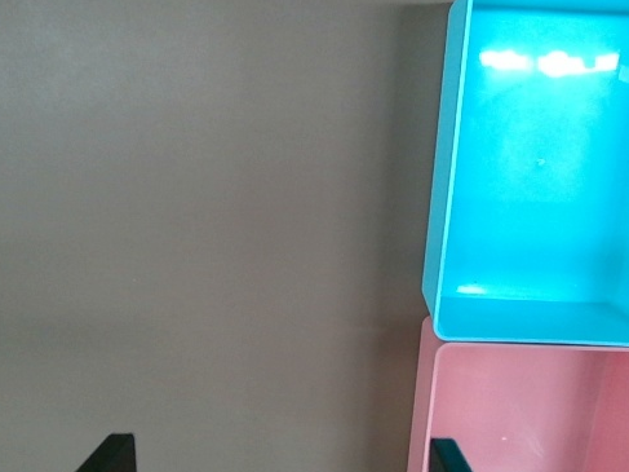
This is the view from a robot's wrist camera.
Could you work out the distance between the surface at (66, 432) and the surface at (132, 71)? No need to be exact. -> The segment joining the surface at (66, 432) and the surface at (132, 71) has a length of 422 mm.
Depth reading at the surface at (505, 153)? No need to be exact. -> The surface at (505, 153) sits 523 mm from the camera.
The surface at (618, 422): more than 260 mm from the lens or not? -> Yes
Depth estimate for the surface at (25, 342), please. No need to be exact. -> The surface at (25, 342) has a depth from the camera of 562 mm.
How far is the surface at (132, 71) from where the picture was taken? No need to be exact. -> Looking through the camera, the surface at (132, 71) is about 507 mm away.
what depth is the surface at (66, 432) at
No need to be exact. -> Looking through the camera, the surface at (66, 432) is about 584 mm away.
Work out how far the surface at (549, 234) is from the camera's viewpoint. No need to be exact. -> The estimated depth of the surface at (549, 234) from the camera is 539 mm.
